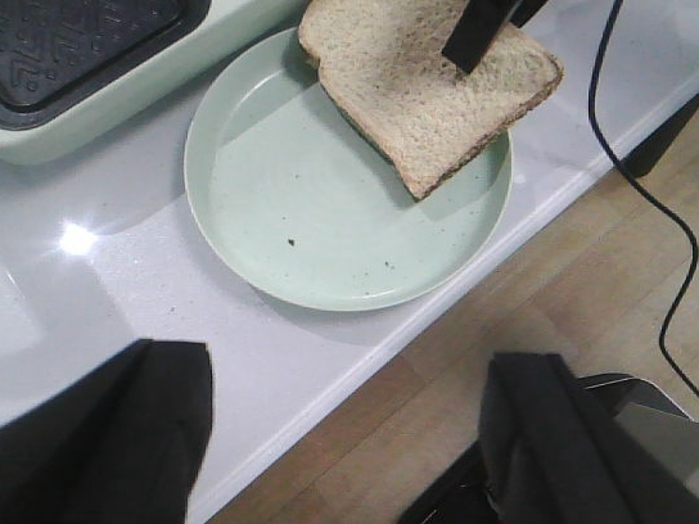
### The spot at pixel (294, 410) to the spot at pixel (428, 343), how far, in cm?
Roughly 81.5 centimetres.

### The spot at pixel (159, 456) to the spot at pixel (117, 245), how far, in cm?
Roughly 30.1 centimetres.

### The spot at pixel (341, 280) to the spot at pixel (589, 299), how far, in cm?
Roughly 91.3 centimetres.

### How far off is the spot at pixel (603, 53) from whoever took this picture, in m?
0.393 metres, roughly.

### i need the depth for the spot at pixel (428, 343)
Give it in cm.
It's 112.8 centimetres away.

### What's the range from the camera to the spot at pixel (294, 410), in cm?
That's 33.3 centimetres.

